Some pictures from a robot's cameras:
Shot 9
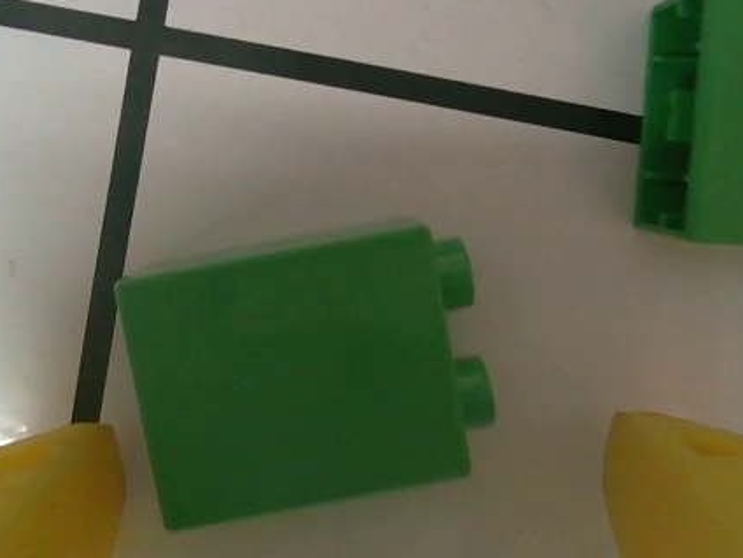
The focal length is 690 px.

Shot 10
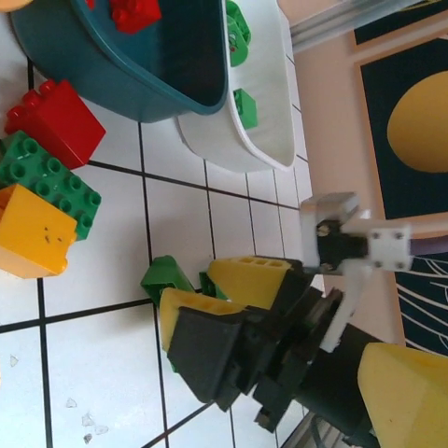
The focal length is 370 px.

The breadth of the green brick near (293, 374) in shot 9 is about 38 mm.
